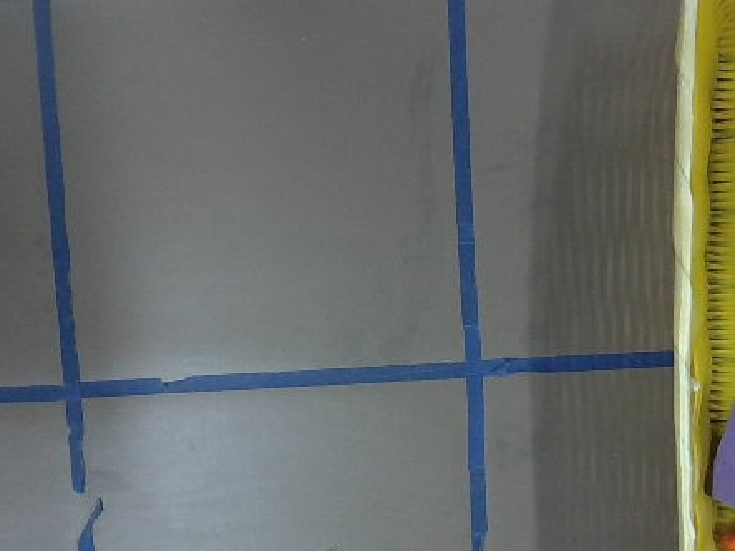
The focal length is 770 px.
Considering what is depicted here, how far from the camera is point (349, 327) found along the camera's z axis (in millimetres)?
459

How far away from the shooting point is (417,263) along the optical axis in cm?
45.5

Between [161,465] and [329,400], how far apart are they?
0.358 feet

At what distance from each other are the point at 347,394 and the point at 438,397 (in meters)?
0.06

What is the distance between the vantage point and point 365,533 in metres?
0.46

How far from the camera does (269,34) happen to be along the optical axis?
1.504 feet

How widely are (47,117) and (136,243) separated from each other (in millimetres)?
89

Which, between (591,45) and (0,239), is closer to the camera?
(591,45)

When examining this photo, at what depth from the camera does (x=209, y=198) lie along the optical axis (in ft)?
1.52

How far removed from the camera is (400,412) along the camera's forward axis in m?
0.46

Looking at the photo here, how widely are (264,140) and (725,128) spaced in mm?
266

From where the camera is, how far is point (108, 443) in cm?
47.2

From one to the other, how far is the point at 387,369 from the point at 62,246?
0.674ft

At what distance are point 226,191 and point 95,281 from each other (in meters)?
0.10

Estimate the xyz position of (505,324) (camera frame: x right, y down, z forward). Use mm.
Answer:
(82, 29, 452)

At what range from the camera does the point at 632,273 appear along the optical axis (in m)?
0.45

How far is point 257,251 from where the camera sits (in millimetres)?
462

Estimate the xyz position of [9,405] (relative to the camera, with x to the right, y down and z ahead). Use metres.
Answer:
(-0.215, 0.079, 0.476)

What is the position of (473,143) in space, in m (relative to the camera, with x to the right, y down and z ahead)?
(0.062, -0.077, 0.451)
